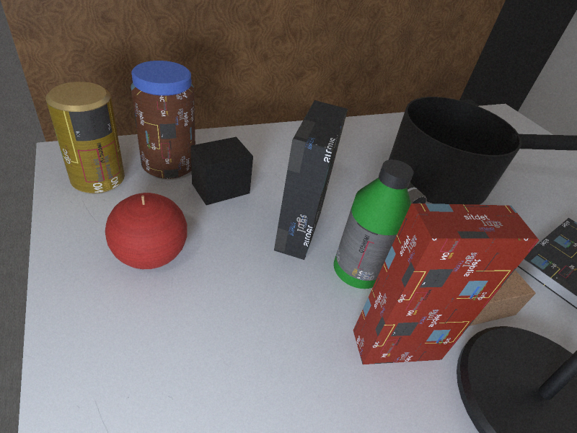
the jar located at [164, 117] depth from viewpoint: 47 centimetres
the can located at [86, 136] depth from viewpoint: 44 centimetres
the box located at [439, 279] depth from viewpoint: 30 centimetres
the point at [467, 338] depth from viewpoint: 42 centimetres
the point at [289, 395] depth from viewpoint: 35 centimetres
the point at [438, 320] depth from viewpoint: 34 centimetres
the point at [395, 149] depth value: 61 centimetres
